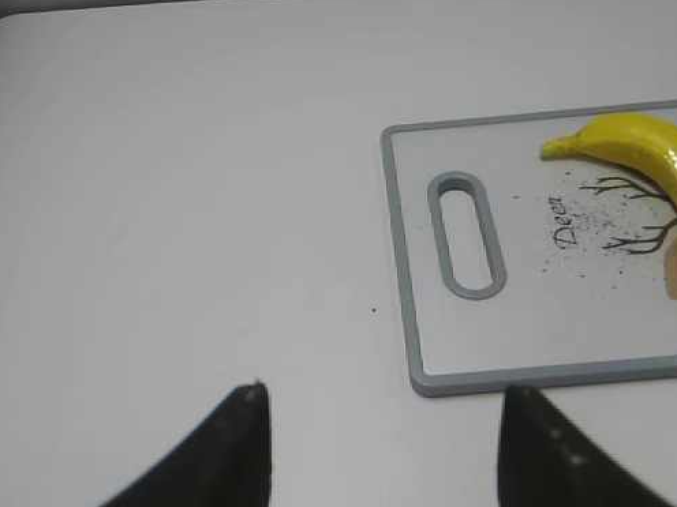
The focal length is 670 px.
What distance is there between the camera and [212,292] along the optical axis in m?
0.433

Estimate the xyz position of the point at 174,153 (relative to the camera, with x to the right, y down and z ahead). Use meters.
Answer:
(-0.126, -0.077, 0.524)

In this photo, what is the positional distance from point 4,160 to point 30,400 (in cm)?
22.5

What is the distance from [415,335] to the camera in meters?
0.393

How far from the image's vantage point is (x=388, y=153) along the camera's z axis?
0.496 metres

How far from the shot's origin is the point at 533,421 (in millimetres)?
101

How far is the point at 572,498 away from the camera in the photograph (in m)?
0.082

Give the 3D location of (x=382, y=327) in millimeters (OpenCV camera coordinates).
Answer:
(27, 45, 403)

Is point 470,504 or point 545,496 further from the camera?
point 470,504

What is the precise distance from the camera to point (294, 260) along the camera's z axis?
1.455 feet

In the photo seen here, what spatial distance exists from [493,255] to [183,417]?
0.209 meters

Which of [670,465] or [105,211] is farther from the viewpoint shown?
[105,211]

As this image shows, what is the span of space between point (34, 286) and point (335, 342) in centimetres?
20.4

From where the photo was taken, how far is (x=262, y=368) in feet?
1.291

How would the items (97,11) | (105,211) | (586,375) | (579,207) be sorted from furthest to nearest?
(97,11)
(105,211)
(579,207)
(586,375)

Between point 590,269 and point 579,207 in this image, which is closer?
point 590,269

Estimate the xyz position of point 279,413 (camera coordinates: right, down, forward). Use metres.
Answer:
(-0.033, 0.089, 0.374)

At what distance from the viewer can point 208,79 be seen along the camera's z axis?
1.907 feet

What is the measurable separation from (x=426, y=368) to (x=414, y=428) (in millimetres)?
35

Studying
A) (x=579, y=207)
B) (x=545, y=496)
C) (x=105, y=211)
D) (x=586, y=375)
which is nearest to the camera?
(x=545, y=496)

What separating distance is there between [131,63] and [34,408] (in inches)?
13.14

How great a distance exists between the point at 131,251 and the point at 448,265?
0.213 metres

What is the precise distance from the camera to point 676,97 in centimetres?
51.2
